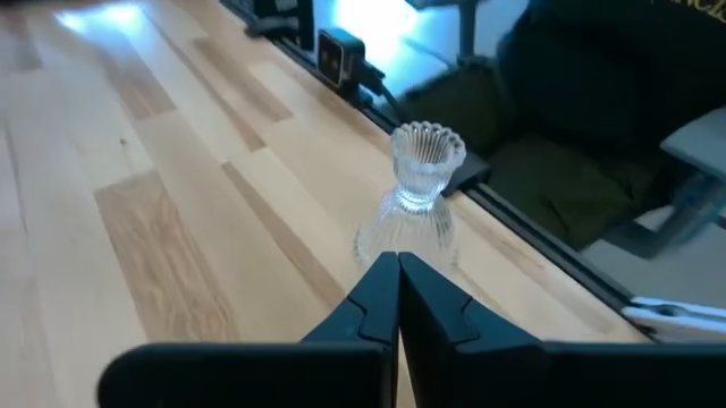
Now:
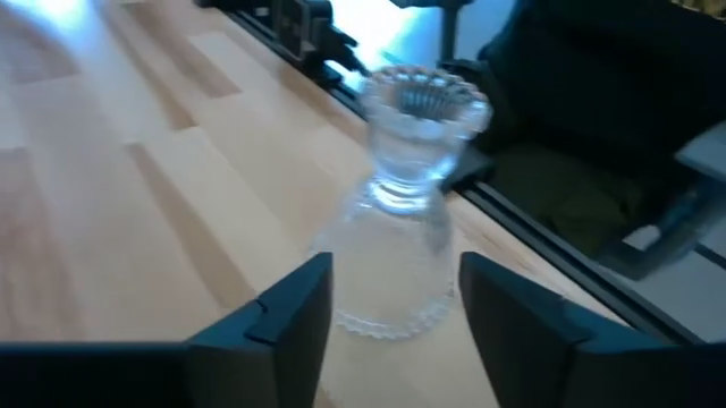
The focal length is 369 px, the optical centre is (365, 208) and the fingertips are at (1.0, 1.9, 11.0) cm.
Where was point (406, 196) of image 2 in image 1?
[419, 202]
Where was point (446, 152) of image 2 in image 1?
[441, 179]
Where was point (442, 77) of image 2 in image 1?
[440, 130]
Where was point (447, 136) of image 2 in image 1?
[441, 171]
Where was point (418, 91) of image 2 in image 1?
[423, 142]
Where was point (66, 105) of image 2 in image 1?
[173, 135]
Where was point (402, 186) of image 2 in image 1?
[416, 197]
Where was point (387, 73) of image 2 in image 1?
[405, 129]
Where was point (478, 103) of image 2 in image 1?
[460, 148]
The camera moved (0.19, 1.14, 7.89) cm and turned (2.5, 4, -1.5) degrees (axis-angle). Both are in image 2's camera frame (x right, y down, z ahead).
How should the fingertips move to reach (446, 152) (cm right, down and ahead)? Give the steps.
Match in image 1: (441, 179)
Lens distortion: small
Corrected for the turn = (441, 179) rotated by (-2.5, -4, 1.5) degrees = (415, 197)
Disparity in y = 197 - 152 = 45 px
Pixels from centre = 197 - 208 = -11 px
Depth = (focal length * move down - pixels from centre * move ahead) / disparity = (369 * 1.14 - (-11) * 7.89) / 45 = (420.66 - (-86.79)) / 45 = 507.45 / 45 = 11.3 cm
Right of the camera = (x - centre x) * depth / focal length = (446 - 365) * 11.3 / 369 = 2.5 cm
Down from the camera = (y - centre y) * depth / focal length = (152 - 208) * 11.3 / 369 = -1.7 cm
Offset = (right, down, depth) - fingertips = (2.5, -1.7, 11.3) - (1.0, 1.9, 11.0) = (1.5, -3.6, 0.3) cm
If I closed now, would that point be between the fingertips? no
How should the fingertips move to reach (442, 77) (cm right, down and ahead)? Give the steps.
Match in image 1: (440, 130)
Lens distortion: small
Corrected for the turn = (440, 130) rotated by (-2.5, -4, 1.5) degrees = (415, 149)
Disparity in y = 149 - 77 = 72 px
Pixels from centre = 149 - 208 = -59 px
Depth = (focal length * move down - pixels from centre * move ahead) / disparity = (369 * 1.14 - (-59) * 7.89) / 72 = (420.66 - (-465.51)) / 72 = 886.17 / 72 = 12.3 cm
Right of the camera = (x - centre x) * depth / focal length = (442 - 365) * 12.3 / 369 = 2.6 cm
Down from the camera = (y - centre y) * depth / focal length = (77 - 208) * 12.3 / 369 = -4.4 cm
Offset = (right, down, depth) - fingertips = (2.6, -4.4, 12.3) - (1.0, 1.9, 11.0) = (1.6, -6.3, 1.3) cm
If I closed now, would that point be between the fingertips? no
